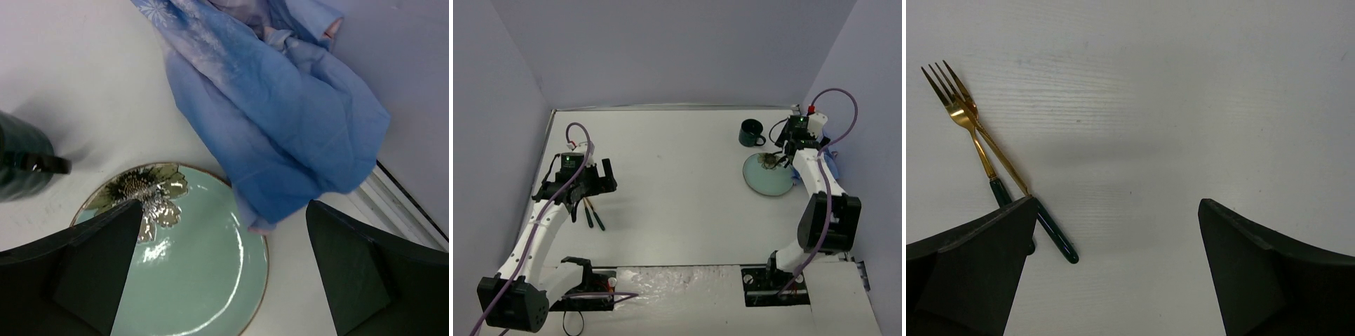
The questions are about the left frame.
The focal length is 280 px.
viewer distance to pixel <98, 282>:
101 mm
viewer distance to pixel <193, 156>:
300 mm
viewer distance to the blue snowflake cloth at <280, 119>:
249 mm
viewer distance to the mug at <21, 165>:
218 mm
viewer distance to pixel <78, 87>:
299 mm
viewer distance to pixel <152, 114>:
302 mm
